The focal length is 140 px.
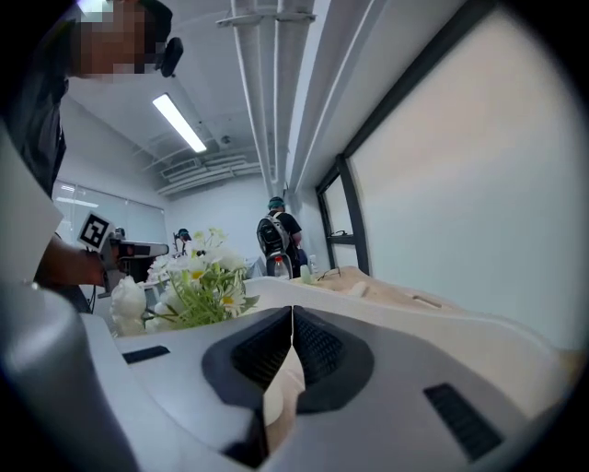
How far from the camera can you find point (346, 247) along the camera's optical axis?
5.461ft

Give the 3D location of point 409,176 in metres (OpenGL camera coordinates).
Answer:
(0.673, 0.365, -0.638)

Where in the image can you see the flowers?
[199,282]

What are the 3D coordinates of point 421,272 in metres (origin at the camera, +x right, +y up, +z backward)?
(0.775, -0.202, -0.657)

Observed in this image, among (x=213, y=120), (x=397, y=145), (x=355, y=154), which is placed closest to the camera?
(x=397, y=145)

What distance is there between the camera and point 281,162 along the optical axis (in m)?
1.549

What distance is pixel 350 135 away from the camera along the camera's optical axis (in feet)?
3.080

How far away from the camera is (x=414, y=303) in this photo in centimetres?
39.5

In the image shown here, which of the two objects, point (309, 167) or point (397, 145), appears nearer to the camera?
point (397, 145)

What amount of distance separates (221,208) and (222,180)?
0.702 m

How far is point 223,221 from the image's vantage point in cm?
290.8

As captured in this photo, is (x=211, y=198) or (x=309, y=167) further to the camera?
(x=211, y=198)

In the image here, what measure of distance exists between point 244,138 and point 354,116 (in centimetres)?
243.2

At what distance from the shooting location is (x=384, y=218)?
0.944 metres

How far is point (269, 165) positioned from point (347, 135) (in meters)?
0.983

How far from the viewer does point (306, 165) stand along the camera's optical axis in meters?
1.544

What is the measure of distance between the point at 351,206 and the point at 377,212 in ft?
1.004

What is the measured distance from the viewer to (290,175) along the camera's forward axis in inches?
81.40
